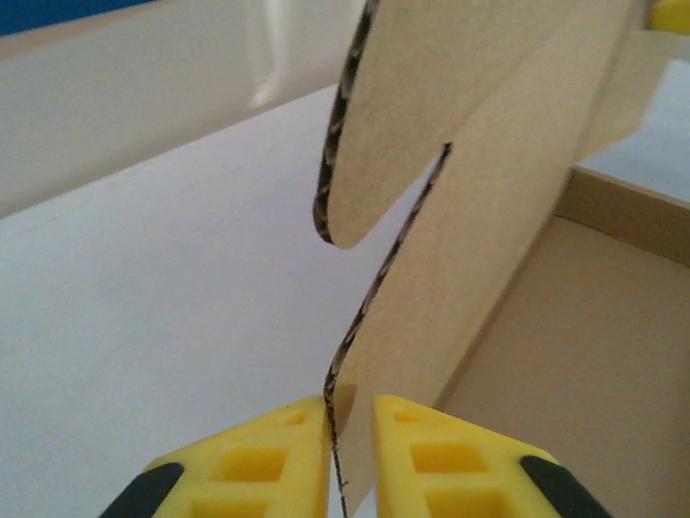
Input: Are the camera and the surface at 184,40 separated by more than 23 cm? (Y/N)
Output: Y
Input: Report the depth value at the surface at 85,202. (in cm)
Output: 37.3 cm
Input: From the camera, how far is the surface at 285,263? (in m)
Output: 0.335 m
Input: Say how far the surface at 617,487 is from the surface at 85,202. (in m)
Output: 0.444 m
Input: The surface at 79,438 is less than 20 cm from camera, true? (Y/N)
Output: N
